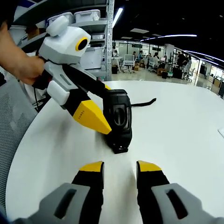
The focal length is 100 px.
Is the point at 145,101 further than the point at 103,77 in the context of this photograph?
No

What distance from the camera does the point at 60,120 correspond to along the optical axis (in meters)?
0.242

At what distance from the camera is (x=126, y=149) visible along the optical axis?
0.518 feet

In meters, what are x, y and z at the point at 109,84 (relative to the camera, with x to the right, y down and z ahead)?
(-0.014, -0.135, 0.467)

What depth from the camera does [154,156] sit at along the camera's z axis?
0.485 ft

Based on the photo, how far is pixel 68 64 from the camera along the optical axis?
147mm

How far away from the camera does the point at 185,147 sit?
15.2 centimetres

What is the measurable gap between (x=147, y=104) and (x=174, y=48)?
646.8 centimetres

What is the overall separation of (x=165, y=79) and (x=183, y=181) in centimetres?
420.0

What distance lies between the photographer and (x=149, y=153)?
15.4 cm

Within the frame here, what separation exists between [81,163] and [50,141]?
95mm

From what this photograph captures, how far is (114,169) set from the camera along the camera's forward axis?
135 millimetres

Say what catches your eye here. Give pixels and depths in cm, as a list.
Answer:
- case (119, 121): 14.5 cm

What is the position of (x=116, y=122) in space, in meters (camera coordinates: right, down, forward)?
(0.006, 0.015, 0.144)

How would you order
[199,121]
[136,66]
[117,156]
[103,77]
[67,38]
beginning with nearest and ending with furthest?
[67,38]
[117,156]
[199,121]
[103,77]
[136,66]

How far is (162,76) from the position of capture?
11.741 ft

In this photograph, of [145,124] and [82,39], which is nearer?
[82,39]

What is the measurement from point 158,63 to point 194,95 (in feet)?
15.437
